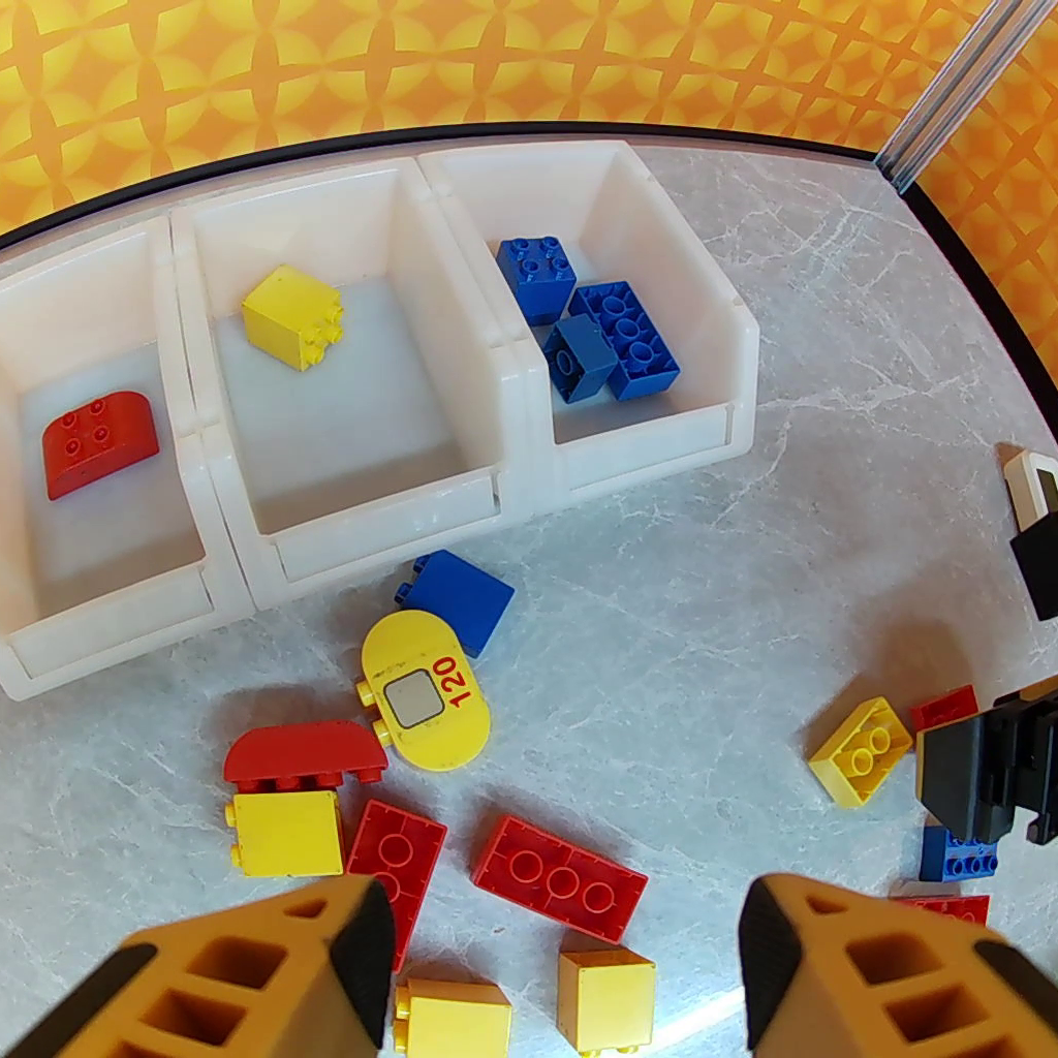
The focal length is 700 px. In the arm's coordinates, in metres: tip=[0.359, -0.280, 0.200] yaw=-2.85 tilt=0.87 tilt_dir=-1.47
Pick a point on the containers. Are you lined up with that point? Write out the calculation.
Containers: at (510, 411)
Where the gripper would land if lowered straight down: (417, 838)
Offset right in the image ≈ 0.025 m
Offset up in the image ≈ 0.156 m
Image right, in the arm's axes = (cos(yaw), sin(yaw)) = (cos(-2.85), sin(-2.85)) = (-0.958, -0.287)
Image up, in the arm's axes = (-sin(yaw), cos(yaw)) = (0.287, -0.958)
Move = offset right × image right + offset up × image up = 0.025 × (-0.958, -0.287) + 0.156 × (0.287, -0.958) = (0.021, -0.157) m
Goal = tip + move = (0.359, -0.280) + (0.021, -0.157) = (0.380, -0.437) m
Distance to move = √(0.021² + (-0.157)²) = 0.158 m
Lined up (within 0.02 m)? 0.158 ≥ 0.02, so no
